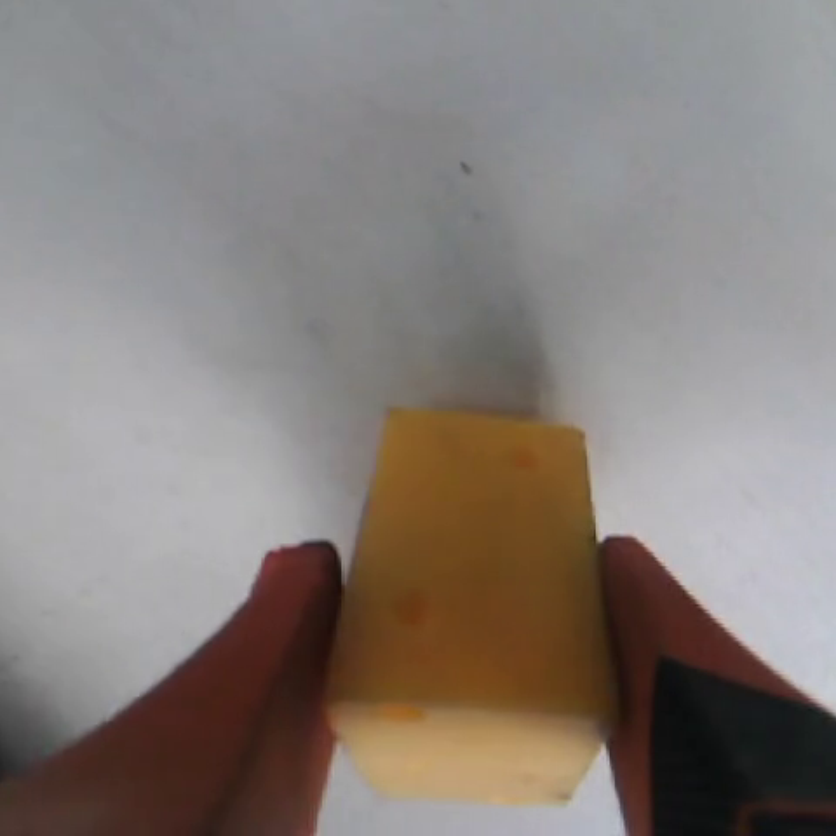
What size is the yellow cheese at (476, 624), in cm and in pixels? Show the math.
Real span ~ 5.6 cm
Endpoints: (466, 799), (490, 416)
Span in pixels = sqrt((490 - 466)**2 + (799 - 416)**2) = 384 px
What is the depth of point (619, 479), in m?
0.149
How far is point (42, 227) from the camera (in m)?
0.150
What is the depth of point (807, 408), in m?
0.141
